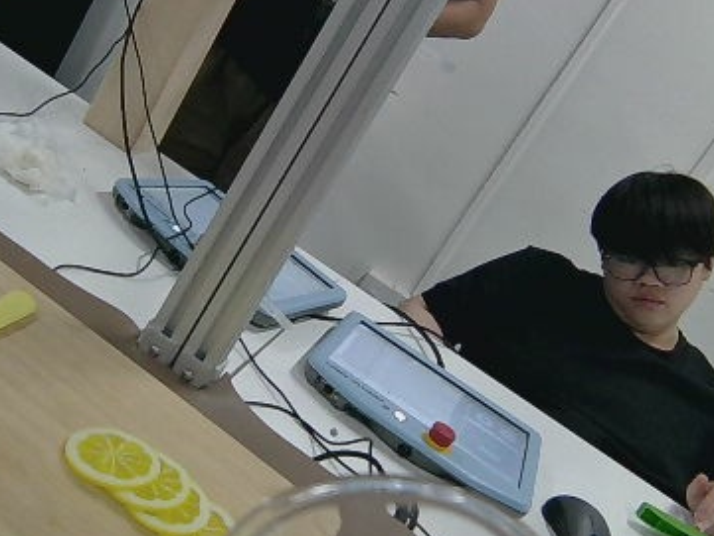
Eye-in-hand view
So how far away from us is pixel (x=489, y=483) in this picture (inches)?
I'd estimate 40.6 inches.

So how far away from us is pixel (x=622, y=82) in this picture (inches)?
I'd estimate 95.6 inches.

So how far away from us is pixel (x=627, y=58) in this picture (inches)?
I'd estimate 94.9 inches.

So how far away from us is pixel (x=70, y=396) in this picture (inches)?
I'd estimate 23.5 inches.

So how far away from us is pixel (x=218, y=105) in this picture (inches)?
I'd estimate 66.5 inches.

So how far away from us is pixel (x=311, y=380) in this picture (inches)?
I'd estimate 42.0 inches.

